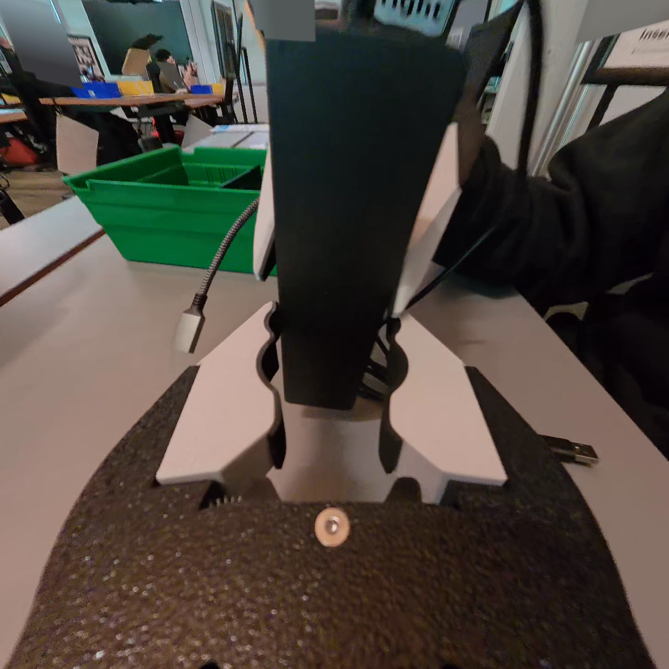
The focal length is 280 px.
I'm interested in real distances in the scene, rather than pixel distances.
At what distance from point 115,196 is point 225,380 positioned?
1.150 feet

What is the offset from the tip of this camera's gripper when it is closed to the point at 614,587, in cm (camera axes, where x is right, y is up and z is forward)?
(4.6, -5.6, -10.6)

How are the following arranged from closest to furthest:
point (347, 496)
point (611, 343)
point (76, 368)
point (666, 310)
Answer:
point (347, 496), point (76, 368), point (666, 310), point (611, 343)

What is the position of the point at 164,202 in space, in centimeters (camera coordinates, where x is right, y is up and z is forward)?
(-18.5, 14.4, 30.6)

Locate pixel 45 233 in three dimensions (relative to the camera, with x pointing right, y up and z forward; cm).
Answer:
(-46.5, 16.2, 45.2)

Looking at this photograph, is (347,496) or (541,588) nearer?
(541,588)

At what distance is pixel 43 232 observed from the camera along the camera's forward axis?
455 millimetres

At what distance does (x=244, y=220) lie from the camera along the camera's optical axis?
17.0cm

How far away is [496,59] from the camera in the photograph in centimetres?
85.7

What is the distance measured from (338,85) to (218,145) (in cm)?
129.3

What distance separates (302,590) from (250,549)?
11mm

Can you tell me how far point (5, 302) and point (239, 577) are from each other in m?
0.46

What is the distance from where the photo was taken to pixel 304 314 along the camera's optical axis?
11.8cm

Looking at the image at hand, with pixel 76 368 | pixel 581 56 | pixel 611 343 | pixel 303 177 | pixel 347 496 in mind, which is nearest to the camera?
pixel 303 177

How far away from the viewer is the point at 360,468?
181 mm

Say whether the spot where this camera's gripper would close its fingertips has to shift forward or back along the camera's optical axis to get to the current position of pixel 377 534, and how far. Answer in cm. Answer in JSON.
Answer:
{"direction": "back", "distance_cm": 10.4}

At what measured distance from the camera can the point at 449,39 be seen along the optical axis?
54.11 inches

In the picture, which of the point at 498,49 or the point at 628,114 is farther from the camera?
the point at 498,49

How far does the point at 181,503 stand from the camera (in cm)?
5.7

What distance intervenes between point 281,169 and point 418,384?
2.96 inches

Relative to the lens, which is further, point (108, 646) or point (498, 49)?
point (498, 49)

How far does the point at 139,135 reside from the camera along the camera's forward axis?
312.8 cm

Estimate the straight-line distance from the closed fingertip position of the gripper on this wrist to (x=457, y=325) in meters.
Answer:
0.18

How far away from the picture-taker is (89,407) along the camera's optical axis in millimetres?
214

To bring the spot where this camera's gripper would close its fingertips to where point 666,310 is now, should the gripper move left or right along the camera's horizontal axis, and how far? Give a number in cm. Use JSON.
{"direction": "right", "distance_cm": 31.7}

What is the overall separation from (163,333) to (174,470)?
0.25 m

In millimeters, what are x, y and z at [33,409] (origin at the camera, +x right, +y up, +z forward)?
(-229, -57, 214)
